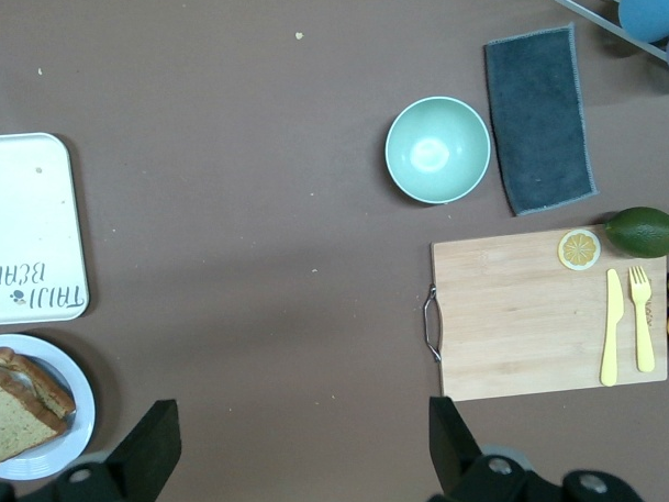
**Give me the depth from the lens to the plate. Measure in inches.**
24

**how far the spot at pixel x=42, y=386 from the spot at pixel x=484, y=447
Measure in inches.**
26

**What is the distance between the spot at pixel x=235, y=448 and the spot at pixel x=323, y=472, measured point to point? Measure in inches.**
5

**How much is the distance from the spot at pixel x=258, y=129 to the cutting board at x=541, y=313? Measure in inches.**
19

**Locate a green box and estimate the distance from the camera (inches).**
no green box visible

